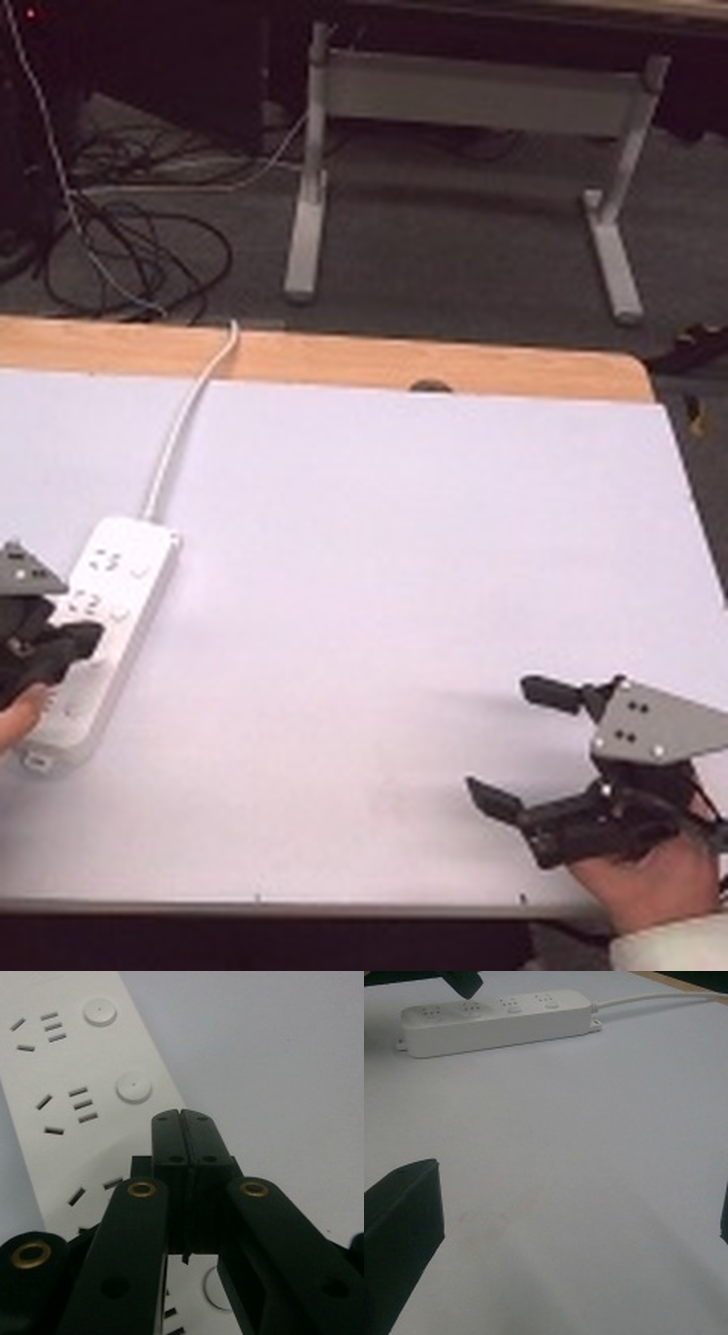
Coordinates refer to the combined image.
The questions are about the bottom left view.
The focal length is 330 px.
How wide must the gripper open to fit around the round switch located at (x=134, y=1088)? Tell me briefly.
It measures about 14 millimeters.
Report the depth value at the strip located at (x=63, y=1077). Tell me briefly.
Approximately 141 millimeters.
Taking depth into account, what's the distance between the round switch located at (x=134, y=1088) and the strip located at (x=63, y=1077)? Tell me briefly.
Estimated: 31 millimeters.
